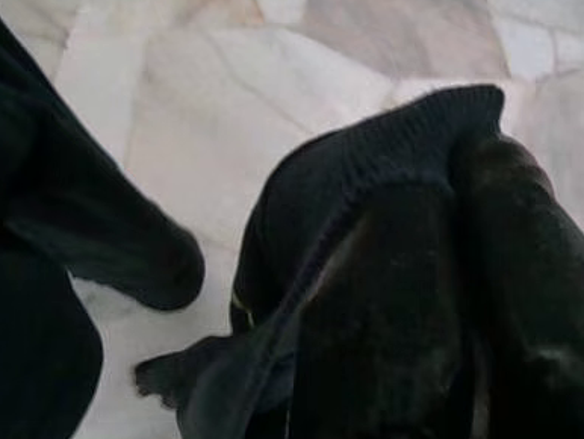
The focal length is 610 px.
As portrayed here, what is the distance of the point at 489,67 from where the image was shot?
0.811 metres

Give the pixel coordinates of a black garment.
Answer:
(312,283)

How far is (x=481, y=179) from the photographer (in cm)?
7.4

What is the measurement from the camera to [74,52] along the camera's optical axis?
829 mm

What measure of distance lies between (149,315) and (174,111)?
10.38 inches

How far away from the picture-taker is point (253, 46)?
829 millimetres

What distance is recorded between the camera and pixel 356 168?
0.078 meters

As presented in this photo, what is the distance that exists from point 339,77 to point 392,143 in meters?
0.756

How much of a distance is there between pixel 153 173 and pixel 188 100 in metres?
0.108

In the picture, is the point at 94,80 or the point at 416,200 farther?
the point at 94,80

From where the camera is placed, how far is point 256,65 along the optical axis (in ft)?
2.692

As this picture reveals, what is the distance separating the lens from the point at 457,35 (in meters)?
0.827

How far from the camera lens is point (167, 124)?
79.9cm

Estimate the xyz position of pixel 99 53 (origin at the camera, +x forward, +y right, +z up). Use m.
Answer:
(0.829, -0.255, 0.221)

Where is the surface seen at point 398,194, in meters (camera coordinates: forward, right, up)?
(0.070, 0.012, 0.003)

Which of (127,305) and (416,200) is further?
(127,305)

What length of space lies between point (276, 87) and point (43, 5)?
33.9cm

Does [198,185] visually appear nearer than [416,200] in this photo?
No
